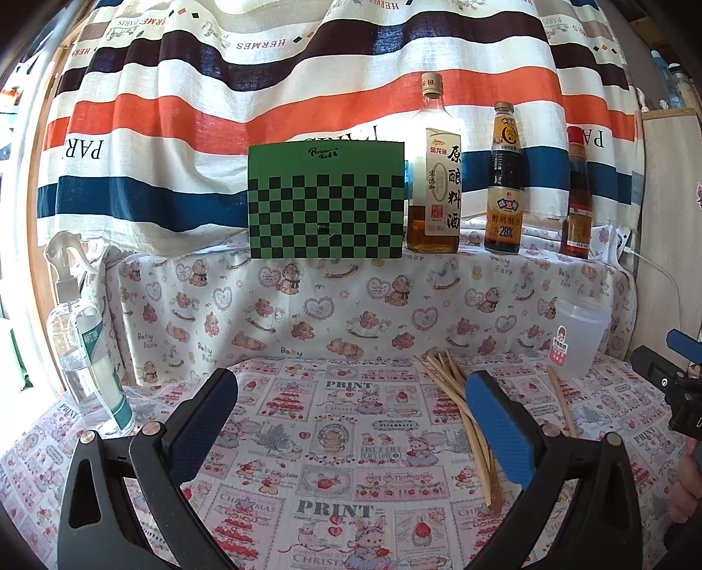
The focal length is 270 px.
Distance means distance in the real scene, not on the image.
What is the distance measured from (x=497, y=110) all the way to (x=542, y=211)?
0.171m

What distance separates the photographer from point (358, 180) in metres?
0.265

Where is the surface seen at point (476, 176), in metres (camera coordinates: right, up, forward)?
(0.196, 0.180, 0.354)

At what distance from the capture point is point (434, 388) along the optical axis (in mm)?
290

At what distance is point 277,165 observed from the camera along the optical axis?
25.8 centimetres

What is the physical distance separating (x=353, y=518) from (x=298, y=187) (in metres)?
0.302

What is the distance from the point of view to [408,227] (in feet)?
1.099

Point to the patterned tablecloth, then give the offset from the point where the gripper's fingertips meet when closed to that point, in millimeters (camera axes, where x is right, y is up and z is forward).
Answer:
[333,438], offset (-14, -97, 87)

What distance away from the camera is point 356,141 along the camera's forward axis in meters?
0.249

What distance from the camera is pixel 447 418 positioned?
23.7 centimetres

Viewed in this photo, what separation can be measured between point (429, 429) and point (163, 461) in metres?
0.232

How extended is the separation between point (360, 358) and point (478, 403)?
268 millimetres

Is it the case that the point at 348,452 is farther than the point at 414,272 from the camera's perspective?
No

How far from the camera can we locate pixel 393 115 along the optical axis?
32.4 cm

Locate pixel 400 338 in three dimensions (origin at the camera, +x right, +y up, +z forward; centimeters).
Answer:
(6.5, -5.8, 33.8)

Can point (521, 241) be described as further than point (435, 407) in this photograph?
Yes

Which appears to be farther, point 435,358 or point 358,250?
point 435,358

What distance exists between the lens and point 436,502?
145 millimetres
